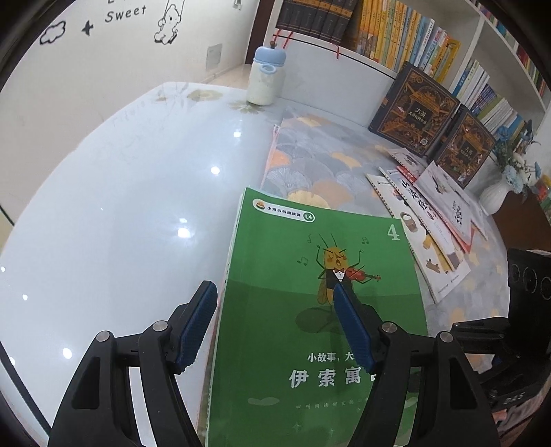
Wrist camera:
Depth of the surface at <371, 184> minus depth of the surface at <160, 259>? A rough figure will do.
=> ~13cm.
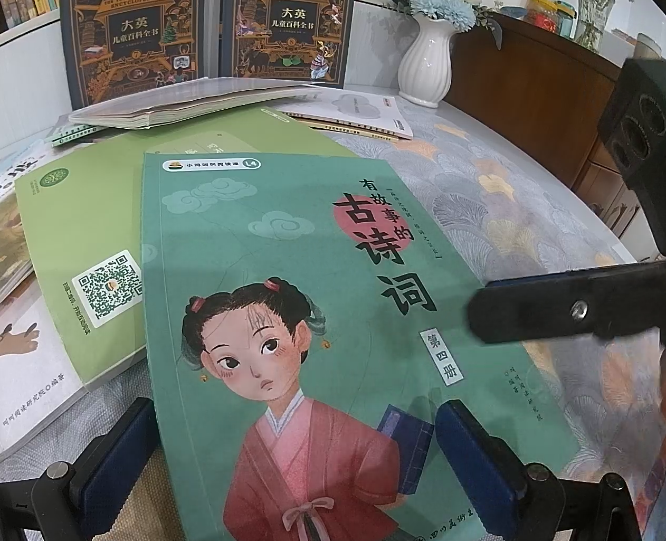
Depth of the surface at <510, 210> minus depth of the surface at <104, 421>? A rough figure will do.
=> ~17cm.
